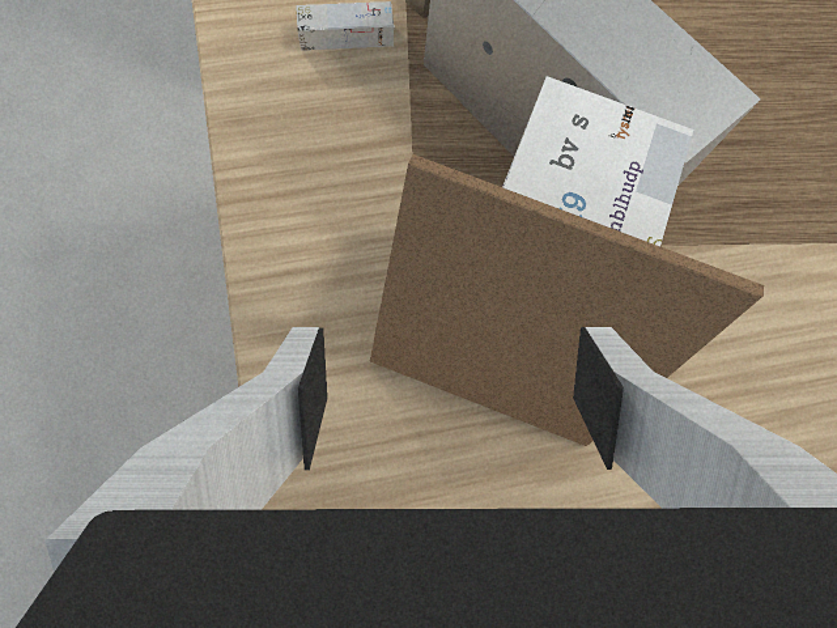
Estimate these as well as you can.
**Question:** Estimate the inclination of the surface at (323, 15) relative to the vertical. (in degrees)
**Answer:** 90

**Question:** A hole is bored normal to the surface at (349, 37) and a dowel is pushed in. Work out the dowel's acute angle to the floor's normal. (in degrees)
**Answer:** 90

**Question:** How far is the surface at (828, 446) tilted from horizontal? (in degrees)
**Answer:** 0

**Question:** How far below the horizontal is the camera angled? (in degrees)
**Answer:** 73

